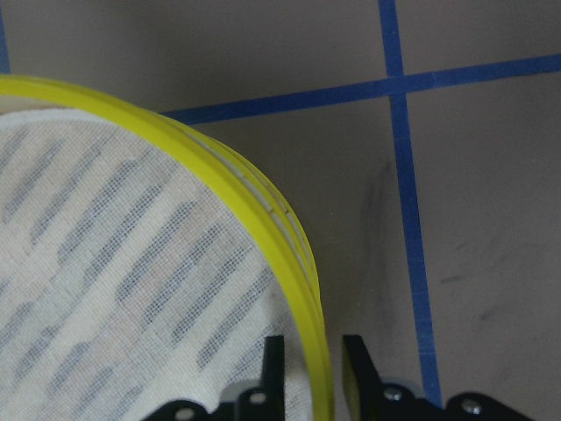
Camera-to-pixel column 239, row 307 range? In centimeters, please. Format: JSON
Answer: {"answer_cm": 16.0}
Would you say pixel column 344, row 117 or pixel column 80, row 370 is farther from the camera? Format: JSON
Answer: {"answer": "pixel column 344, row 117"}
Along the viewing direction, how far away is pixel column 39, row 139? In centimeters, please. Format: JSON
Answer: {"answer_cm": 15.7}
Which is closest to the camera between pixel column 335, row 15 and pixel column 124, row 178? Format: JSON
Answer: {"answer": "pixel column 124, row 178"}
Camera distance of pixel column 207, row 86? In centimeters, please. Format: JSON
Answer: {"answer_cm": 24.8}
